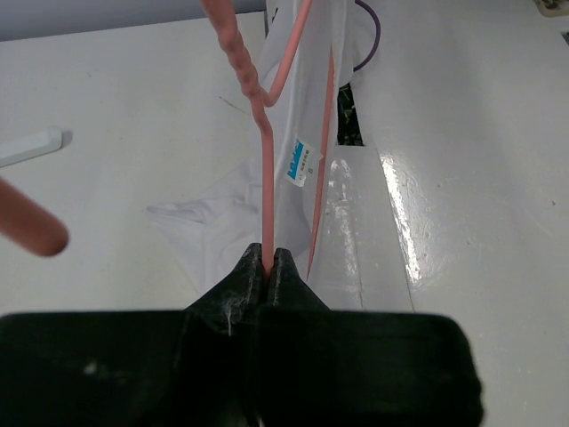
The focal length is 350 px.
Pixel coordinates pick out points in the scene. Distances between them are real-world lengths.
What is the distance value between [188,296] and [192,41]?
1.598ft

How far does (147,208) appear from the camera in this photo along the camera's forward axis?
513mm

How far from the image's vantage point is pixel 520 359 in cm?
39.8

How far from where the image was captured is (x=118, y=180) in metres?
0.54

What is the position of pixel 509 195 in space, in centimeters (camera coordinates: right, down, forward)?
(31.6, -3.0, 48.6)

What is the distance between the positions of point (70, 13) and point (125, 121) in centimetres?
31.6

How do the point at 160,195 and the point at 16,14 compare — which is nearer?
the point at 160,195

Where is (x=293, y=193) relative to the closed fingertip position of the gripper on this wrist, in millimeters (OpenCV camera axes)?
(11, -28, 27)

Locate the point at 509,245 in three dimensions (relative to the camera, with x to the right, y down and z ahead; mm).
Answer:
(297, 37, 456)

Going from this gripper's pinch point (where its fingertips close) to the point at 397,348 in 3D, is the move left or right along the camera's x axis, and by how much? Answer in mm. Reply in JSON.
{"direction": "right", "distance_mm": 17}

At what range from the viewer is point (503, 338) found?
0.41 metres

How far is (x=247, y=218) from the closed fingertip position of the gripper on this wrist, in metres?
0.34

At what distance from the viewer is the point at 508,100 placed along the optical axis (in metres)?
0.55

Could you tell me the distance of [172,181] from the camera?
0.53 meters

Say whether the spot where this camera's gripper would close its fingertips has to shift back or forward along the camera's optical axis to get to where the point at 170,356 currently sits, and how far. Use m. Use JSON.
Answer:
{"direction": "back", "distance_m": 0.114}

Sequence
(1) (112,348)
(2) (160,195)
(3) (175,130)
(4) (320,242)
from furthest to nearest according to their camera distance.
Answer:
1. (3) (175,130)
2. (2) (160,195)
3. (4) (320,242)
4. (1) (112,348)

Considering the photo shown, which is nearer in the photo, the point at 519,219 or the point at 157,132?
the point at 519,219

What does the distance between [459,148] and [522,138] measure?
9.8cm

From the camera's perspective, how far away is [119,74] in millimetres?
637

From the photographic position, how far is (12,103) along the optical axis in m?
0.62

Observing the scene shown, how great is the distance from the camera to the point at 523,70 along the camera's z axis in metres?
0.57

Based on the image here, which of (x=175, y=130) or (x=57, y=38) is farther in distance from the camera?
(x=57, y=38)

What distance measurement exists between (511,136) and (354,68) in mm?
270

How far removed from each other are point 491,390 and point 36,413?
18.63 inches

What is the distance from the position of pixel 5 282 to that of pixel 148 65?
0.43 metres

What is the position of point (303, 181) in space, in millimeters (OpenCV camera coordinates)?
(10, -18, 180)

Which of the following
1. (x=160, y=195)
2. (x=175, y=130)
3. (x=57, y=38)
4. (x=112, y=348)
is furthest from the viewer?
(x=57, y=38)
